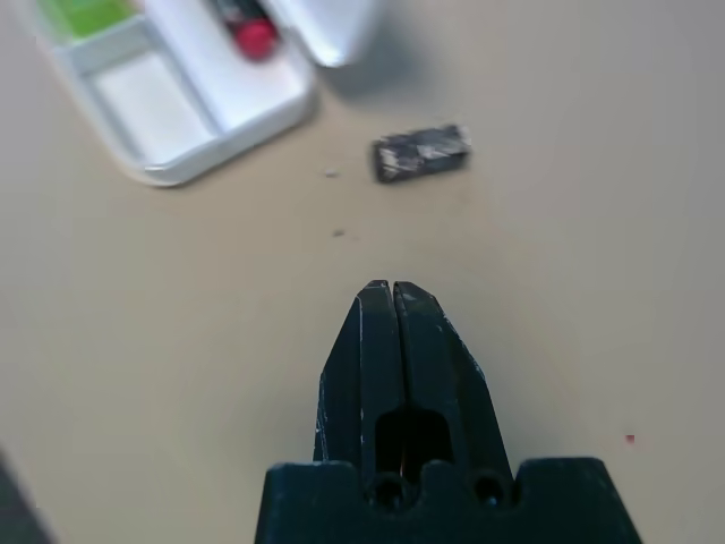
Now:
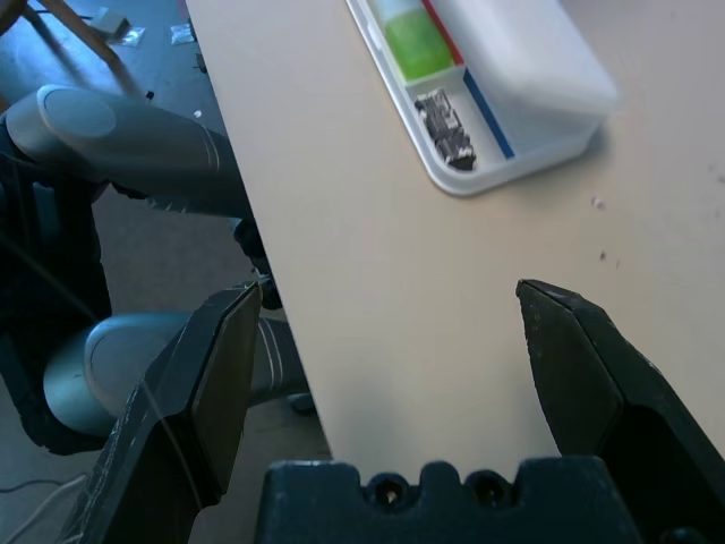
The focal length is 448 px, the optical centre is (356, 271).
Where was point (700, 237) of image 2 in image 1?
[431, 196]
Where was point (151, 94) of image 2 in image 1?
out of view
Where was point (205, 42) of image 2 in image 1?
out of view
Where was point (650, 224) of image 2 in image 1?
[383, 189]
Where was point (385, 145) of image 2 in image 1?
[60, 131]
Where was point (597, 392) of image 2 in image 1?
on the gripper
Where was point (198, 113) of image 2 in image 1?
out of view
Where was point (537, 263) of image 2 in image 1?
[268, 255]
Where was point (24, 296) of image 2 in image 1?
out of view
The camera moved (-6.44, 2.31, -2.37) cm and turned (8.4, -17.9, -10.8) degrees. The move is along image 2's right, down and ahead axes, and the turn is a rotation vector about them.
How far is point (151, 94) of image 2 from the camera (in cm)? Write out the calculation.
In image 1: out of view, so can't triangulate
Depth by eye ≈ 123.4 cm
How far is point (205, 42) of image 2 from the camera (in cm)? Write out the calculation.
In image 1: out of view, so can't triangulate
Depth by eye ≈ 26.9 cm
